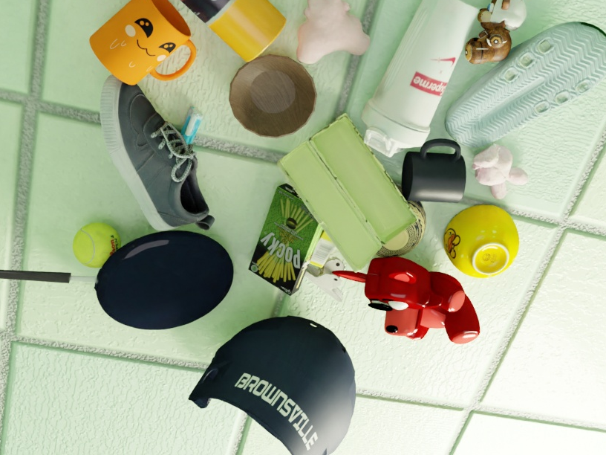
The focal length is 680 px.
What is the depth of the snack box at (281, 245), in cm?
100.8
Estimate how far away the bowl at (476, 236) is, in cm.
105.1
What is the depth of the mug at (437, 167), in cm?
97.2
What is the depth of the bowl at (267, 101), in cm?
92.1
